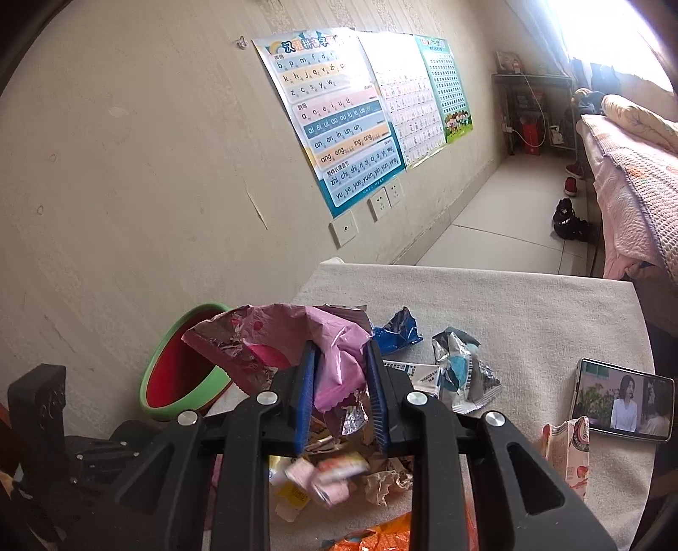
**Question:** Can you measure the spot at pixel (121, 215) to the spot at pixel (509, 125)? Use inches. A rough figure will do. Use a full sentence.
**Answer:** The vector from the spot at pixel (121, 215) to the spot at pixel (509, 125) has a length of 99 in.

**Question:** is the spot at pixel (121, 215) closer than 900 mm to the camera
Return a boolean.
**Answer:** true

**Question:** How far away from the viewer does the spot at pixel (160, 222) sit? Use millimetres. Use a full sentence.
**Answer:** The spot at pixel (160, 222) sits 460 mm from the camera.

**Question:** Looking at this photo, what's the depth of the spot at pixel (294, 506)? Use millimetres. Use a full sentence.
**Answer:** The camera sees the spot at pixel (294, 506) at a depth of 180 mm.

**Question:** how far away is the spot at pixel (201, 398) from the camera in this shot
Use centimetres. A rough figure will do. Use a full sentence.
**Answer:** The estimated depth of the spot at pixel (201, 398) from the camera is 30 cm.

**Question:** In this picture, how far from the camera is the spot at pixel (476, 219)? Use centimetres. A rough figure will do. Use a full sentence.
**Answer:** The z-distance from the camera to the spot at pixel (476, 219) is 118 cm.

